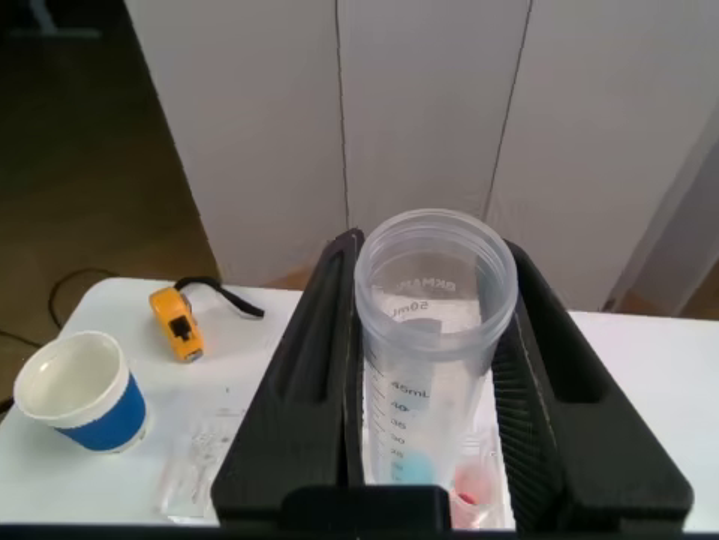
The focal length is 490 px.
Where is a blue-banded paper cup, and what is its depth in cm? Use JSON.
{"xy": [75, 384], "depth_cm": 37.1}
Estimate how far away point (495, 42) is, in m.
1.010
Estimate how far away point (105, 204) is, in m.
1.791
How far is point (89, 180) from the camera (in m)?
1.885
